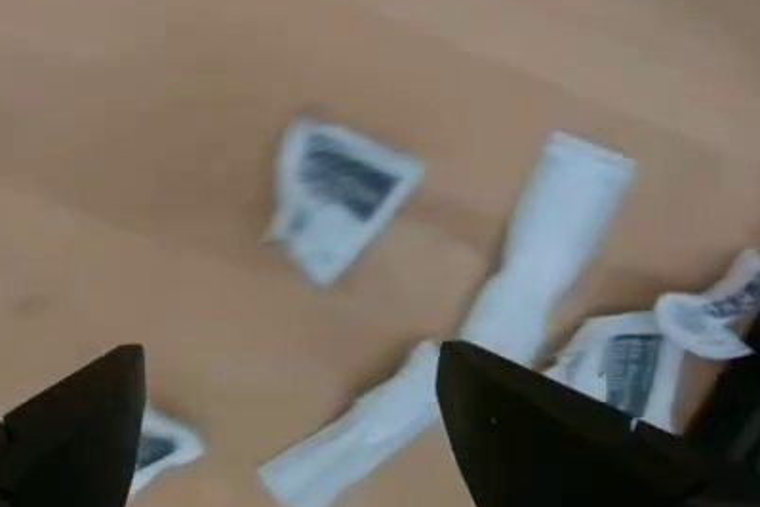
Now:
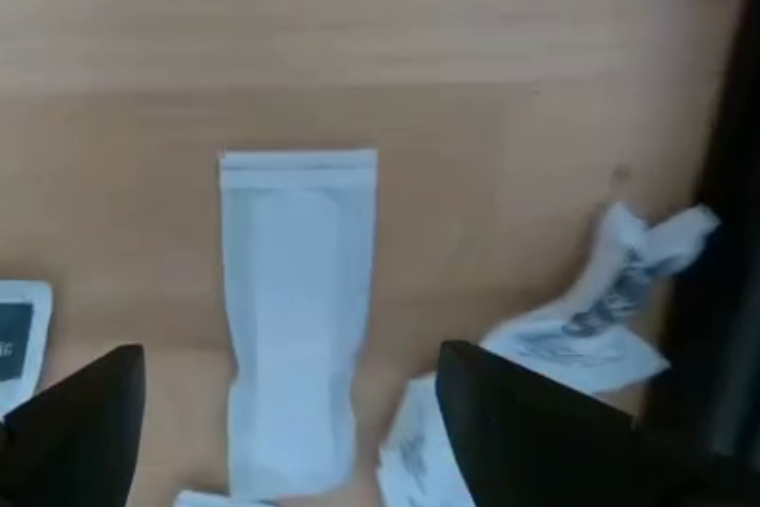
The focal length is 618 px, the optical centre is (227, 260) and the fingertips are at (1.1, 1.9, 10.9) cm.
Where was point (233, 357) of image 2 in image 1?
[497, 261]
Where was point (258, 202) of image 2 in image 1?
[561, 168]
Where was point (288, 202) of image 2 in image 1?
[577, 175]
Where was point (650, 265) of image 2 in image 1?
out of view
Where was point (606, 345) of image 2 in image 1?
[721, 329]
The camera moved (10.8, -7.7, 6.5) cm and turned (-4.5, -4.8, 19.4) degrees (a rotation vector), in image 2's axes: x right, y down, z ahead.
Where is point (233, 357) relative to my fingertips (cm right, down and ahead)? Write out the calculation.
Match in image 1: (497, 261)
Lens distortion: small
With the camera's turn undone = (497, 261) rotated by (4.5, 4.8, -19.4) degrees = (539, 109)
Disparity in x = 539 − 233 = 306 px
Pixels from centre = 539 − 227 = 312 px
Depth = (focal length × move right − pixels from centre × move ahead) / disparity = (618 × 10.8 − 312 × 6.5) / 306 = (6674.4 − 2028) / 306 = 4646.4 / 306 = 15.2 cm
Right of the camera = (x − centre x) × depth / focal length = (233 − 227) × 15.2 / 618 = 0.1 cm
Down from the camera = (y − centre y) × depth / focal length = (357 − 260) × 15.2 / 618 = 2.4 cm
Offset = (right, down, depth) − fingertips = (0.1, 2.4, 15.2) − (1.1, 1.9, 10.9) = (-1.0, 0.5, 4.3) cm
Is that point where the fingertips would close? no
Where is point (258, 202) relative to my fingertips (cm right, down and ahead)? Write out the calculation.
Match in image 1: (561, 168)
Lens distortion: small
With the camera's turn undone = (561, 168) rotated by (4.5, 4.8, -19.4) degrees = (576, -10)
Disparity in x = 576 − 258 = 318 px
Pixels from centre = 576 − 227 = 349 px
Depth = (focal length × move right − pixels from centre × move ahead) / disparity = (618 × 10.8 − 349 × 6.5) / 318 = (6674.4 − 2268.5) / 318 = 4405.9 / 318 = 13.9 cm
Right of the camera = (x − centre x) × depth / focal length = (258 − 227) × 13.9 / 618 = 0.7 cm
Down from the camera = (y − centre y) × depth / focal length = (202 − 260) × 13.9 / 618 = -1.3 cm
Offset = (right, down, depth) − fingertips = (0.7, -1.3, 13.9) − (1.1, 1.9, 10.9) = (-0.4, -3.2, 3.0) cm
Is that point where the fingertips would close? no
